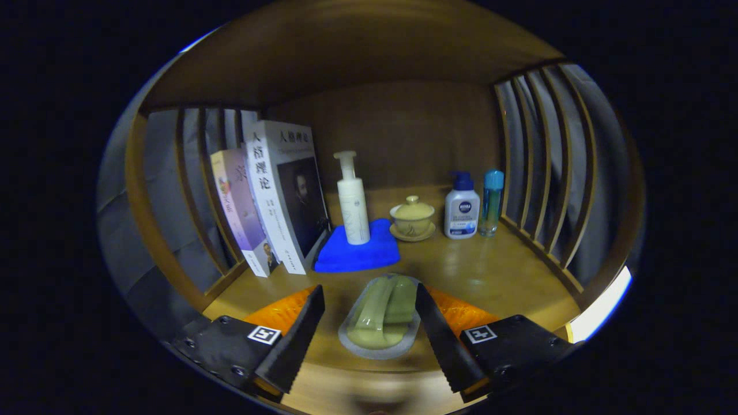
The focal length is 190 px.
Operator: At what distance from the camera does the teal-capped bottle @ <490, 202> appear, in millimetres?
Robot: about 294 mm
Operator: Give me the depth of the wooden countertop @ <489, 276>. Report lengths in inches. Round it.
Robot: about 9 in
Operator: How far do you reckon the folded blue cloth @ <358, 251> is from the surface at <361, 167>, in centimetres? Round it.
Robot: about 20 cm
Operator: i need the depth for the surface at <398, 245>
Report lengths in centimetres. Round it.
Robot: about 34 cm
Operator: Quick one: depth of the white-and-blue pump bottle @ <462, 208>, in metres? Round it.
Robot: about 0.30 m
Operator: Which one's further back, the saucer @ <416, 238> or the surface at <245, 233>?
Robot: the saucer @ <416, 238>
